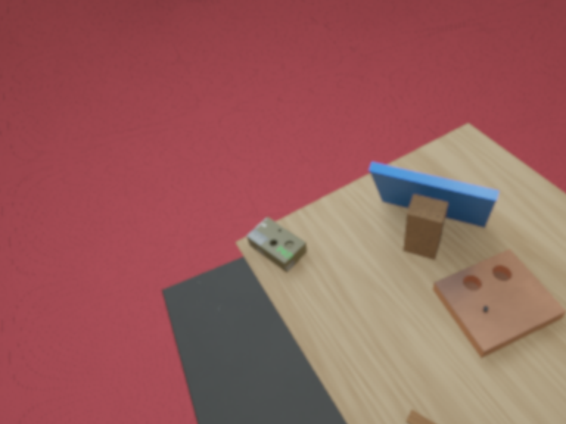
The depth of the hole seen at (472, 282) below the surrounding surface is 1.6cm.
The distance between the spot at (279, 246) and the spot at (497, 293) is 27.6cm.
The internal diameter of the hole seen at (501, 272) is 2.3cm.
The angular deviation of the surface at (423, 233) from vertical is 0°.
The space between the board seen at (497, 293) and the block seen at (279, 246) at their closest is 17.0cm.
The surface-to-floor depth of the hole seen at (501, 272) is 1.5cm.
